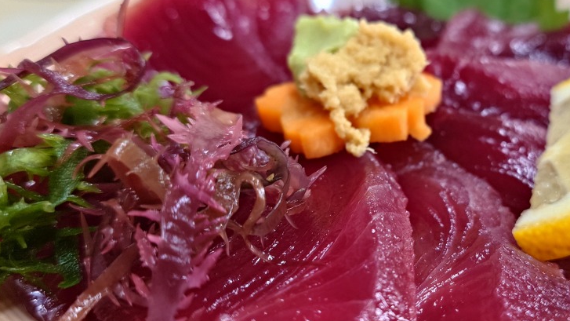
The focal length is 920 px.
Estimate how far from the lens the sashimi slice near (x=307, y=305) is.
Roughly 0.155m.
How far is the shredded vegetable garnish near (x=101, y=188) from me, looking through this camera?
Roughly 0.163m.
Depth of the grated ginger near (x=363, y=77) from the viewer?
Roughly 0.189m.
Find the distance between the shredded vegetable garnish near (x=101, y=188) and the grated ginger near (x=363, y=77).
Roughly 0.058m.
